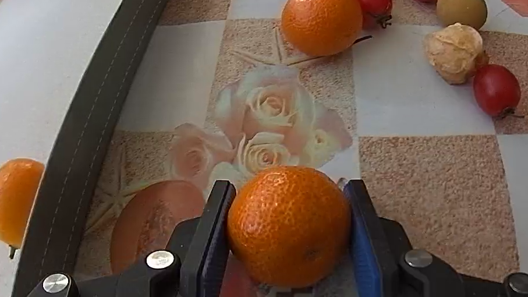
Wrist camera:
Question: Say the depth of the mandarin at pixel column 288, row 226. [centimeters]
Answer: 8.9 cm.

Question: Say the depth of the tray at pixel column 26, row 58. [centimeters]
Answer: 17.3 cm.

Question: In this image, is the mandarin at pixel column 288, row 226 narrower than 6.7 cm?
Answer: Yep.

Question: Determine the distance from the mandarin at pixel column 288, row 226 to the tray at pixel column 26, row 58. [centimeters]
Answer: 18.8 cm.

